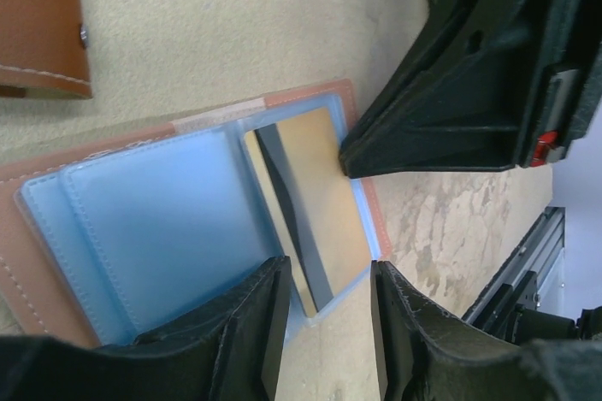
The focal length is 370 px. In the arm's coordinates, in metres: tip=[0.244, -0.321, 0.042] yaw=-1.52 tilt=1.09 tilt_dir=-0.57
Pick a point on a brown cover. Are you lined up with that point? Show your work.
Brown cover: pixel (35, 67)
Spot straight below the gripper: (298, 260)
Offset right in the picture: about -0.089 m
Offset up in the picture: about 0.059 m
Picture right, in the arm's axes = (cos(yaw), sin(yaw)) = (cos(-1.52), sin(-1.52)) = (0.051, -0.999)
Picture up, in the arm's axes = (-sin(yaw), cos(yaw)) = (0.999, 0.051)
Move = offset right * picture right + offset up * picture up = -0.089 * (0.051, -0.999) + 0.059 * (0.999, 0.051) = (0.054, 0.092) m
Goal = tip + move = (0.244, -0.321) + (0.054, 0.092) = (0.298, -0.229) m
Length of the move = sqrt(0.054^2 + 0.092^2) = 0.107 m
Lined up (within 0.02 m)? 0.107 >= 0.02, so no
